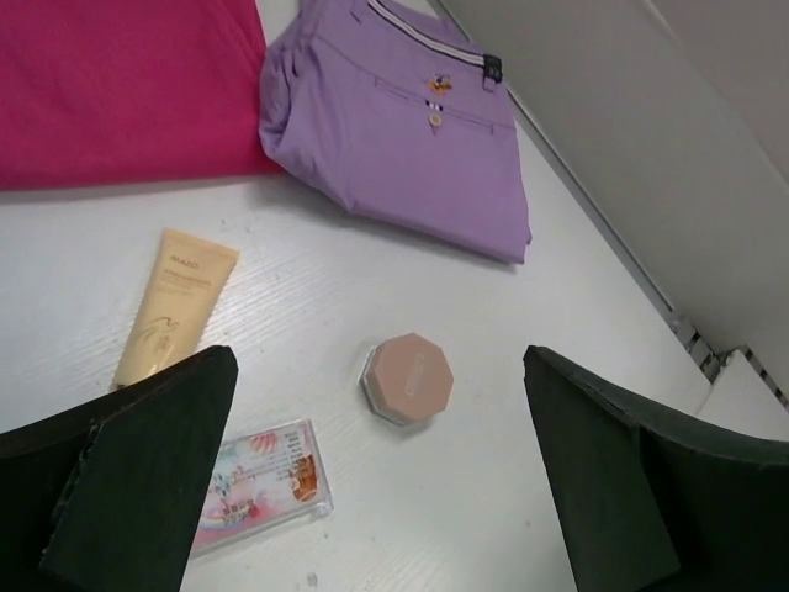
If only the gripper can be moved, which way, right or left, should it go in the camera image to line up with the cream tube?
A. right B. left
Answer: B. left
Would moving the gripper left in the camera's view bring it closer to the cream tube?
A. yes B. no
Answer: A. yes
